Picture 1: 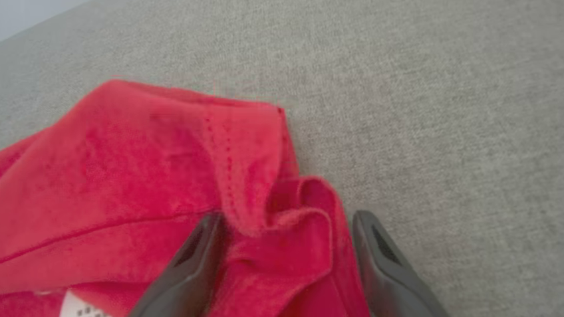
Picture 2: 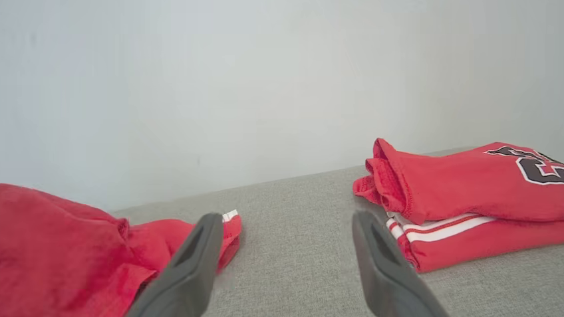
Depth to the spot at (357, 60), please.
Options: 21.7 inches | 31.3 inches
21.7 inches
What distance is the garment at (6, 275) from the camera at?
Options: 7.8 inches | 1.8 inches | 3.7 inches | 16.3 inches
7.8 inches
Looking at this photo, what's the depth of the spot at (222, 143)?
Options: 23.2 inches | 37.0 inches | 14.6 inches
23.2 inches
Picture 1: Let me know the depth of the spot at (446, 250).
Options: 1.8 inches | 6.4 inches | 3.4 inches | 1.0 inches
3.4 inches
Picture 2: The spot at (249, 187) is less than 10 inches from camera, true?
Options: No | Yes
No
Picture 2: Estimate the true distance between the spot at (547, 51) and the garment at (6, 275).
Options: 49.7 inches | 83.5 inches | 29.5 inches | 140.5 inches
29.5 inches
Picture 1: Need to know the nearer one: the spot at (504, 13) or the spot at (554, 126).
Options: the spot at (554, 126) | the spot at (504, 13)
the spot at (554, 126)
